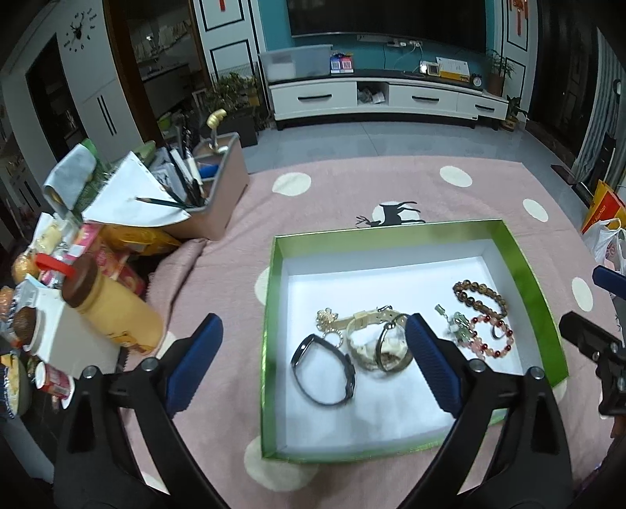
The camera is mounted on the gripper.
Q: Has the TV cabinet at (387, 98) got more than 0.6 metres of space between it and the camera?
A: Yes
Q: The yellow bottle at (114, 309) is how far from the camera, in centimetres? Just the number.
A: 18.7
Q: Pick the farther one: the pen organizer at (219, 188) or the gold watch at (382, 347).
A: pen organizer
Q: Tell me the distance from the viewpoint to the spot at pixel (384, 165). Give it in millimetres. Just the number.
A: 435
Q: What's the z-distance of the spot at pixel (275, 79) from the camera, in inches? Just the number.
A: 52.6
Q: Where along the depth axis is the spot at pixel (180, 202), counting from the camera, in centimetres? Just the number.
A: 30.0
